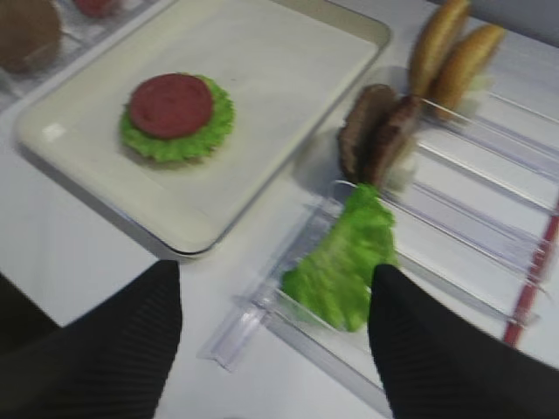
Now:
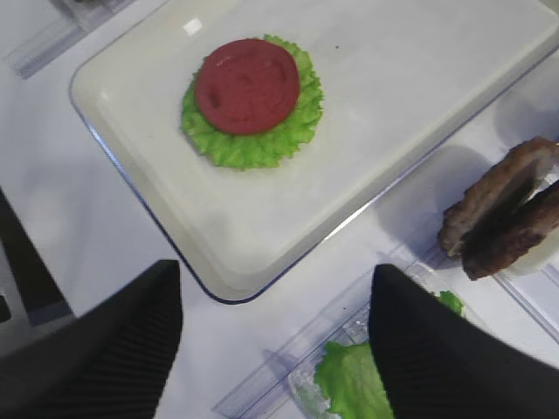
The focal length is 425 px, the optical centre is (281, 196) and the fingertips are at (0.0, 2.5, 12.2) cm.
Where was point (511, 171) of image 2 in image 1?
[367, 97]
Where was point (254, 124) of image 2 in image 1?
[184, 126]
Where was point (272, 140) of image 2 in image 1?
[201, 138]
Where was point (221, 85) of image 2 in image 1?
[150, 107]
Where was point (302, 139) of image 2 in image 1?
[224, 131]
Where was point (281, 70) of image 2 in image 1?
[196, 90]
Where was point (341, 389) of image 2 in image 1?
[302, 290]
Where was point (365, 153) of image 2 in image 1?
[274, 139]
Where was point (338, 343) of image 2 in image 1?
[292, 269]
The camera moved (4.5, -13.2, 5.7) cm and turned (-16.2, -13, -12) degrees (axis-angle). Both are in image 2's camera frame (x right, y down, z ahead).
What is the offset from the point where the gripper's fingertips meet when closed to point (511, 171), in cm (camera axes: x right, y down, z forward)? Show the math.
Match in image 1: (367, 97)
Lens distortion: small
Corrected for the turn = (367, 97) rotated by (16.2, 13, 12) degrees = (529, -21)
Disparity in y = -21 - 171 = -192 px
Pixels from centre = -21 - 196 = -217 px
Depth = (focal length · move down - pixels from centre · move ahead) / disparity = (425 · (-13.2) - (-217) · 5.7) / (-192) = (-5610 - (-1236.9)) / (-192) = -4373.1 / (-192) = 22.8 cm
Right of the camera = (x - centre x) · depth / focal length = (511 - 281) · 22.8 / 425 = 12.3 cm
Down from the camera = (y - centre y) · depth / focal length = (171 - 196) · 22.8 / 425 = -1.3 cm
From the fingertips = (right, down, depth) - fingertips = (12.3, -1.3, 22.8) - (0.0, 2.5, 12.2) = (12.3, -3.8, 10.6) cm
Would closing now pinch that exact spot? no
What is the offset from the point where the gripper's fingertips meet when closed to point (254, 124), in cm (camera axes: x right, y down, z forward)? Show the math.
Match in image 1: (184, 126)
Lens distortion: small
Corrected for the turn = (184, 126) rotated by (16.2, 13, 12) degrees = (309, -14)
Disparity in y = -14 - 124 = -138 px
Pixels from centre = -14 - 196 = -210 px
Depth = (focal length · move down - pixels from centre · move ahead) / disparity = (425 · (-13.2) - (-210) · 5.7) / (-138) = (-5610 - (-1197)) / (-138) = -4413 / (-138) = 32.0 cm
Right of the camera = (x - centre x) · depth / focal length = (254 - 281) · 32.0 / 425 = -2.0 cm
Down from the camera = (y - centre y) · depth / focal length = (124 - 196) · 32.0 / 425 = -5.4 cm
From the fingertips = (right, down, depth) - fingertips = (-2.0, -5.4, 32.0) - (0.0, 2.5, 12.2) = (-2.0, -7.9, 19.8) cm
Would closing now pinch that exact spot? no
